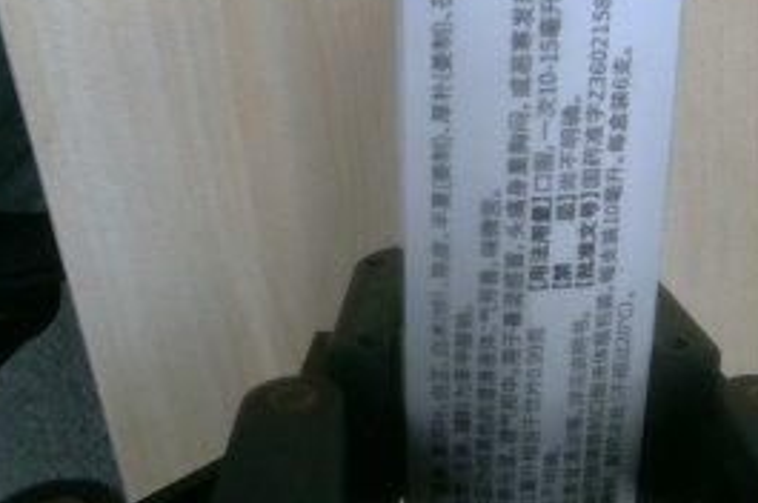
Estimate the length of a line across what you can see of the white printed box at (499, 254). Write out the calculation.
Physical size ~ 2.8 cm
Edge pixels: (404, 254), (659, 254)
Size in the image = 659 - 404 = 255 px
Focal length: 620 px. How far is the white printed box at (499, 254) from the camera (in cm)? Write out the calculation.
Depth = focal length * physical size / size in the image = 620 * 2.8 / 255 = 6.8 cm
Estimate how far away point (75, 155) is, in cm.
15.4
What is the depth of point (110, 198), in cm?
15.8
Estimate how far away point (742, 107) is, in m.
0.163
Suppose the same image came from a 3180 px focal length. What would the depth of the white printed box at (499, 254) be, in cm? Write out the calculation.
Depth = focal length * physical size / size in the image = 3180 * 2.8 / 255 = 34.9 cm
